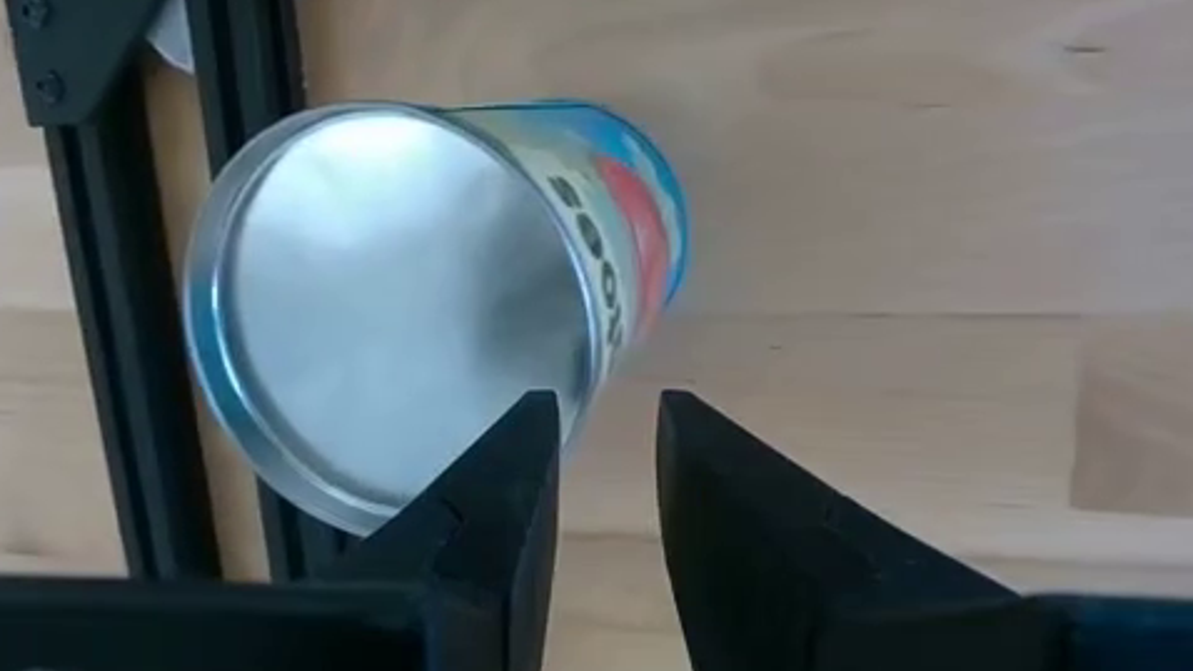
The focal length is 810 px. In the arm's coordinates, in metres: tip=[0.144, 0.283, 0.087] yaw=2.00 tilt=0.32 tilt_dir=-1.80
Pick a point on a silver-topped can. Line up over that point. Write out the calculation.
Silver-topped can: at (435, 265)
Spot straight below the gripper: (670, 302)
Error right in the image ≈ -0.026 m
Error up in the image ≈ 0.021 m
Image right, in the arm's axes = (cos(yaw), sin(yaw)) = (cos(2.00), sin(2.00)) = (-0.416, 0.909)
Image up, in the arm's axes = (-sin(yaw), cos(yaw)) = (-0.909, -0.416)
Move = error right × image right + error up × image up = -0.026 × (-0.416, 0.909) + 0.021 × (-0.909, -0.416) = (-0.008, -0.032) m
New position = tip + move = (0.144, 0.283) + (-0.008, -0.032) = (0.136, 0.251) m
Length of the move = √((-0.008)² + (-0.032)²) = 0.033 m
Lined up before the move (within 0.02 m)? 0.033 ≥ 0.02, so no
